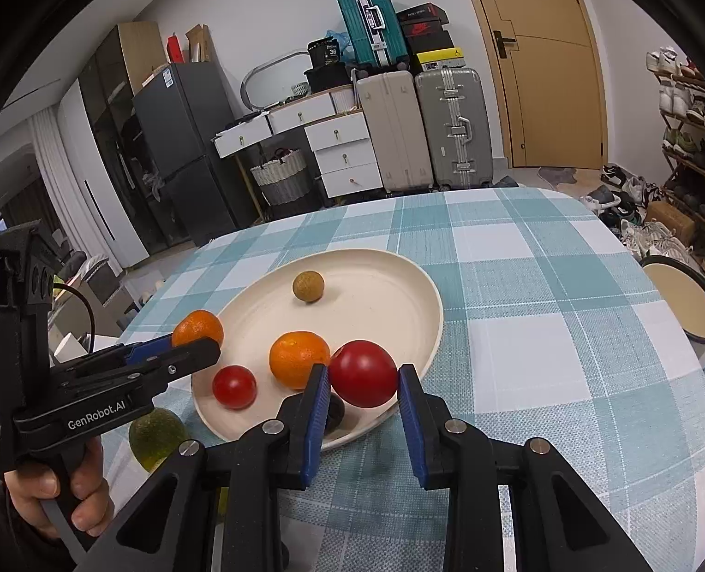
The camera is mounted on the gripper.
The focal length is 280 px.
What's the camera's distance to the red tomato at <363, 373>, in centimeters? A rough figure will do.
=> 11 centimeters
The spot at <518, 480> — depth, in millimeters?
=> 55 millimeters
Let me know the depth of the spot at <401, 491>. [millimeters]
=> 119 millimeters
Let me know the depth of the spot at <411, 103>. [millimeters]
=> 1297 millimeters
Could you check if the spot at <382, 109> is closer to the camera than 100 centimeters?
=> No
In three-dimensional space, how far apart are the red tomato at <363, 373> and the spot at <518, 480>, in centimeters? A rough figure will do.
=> 7 centimeters
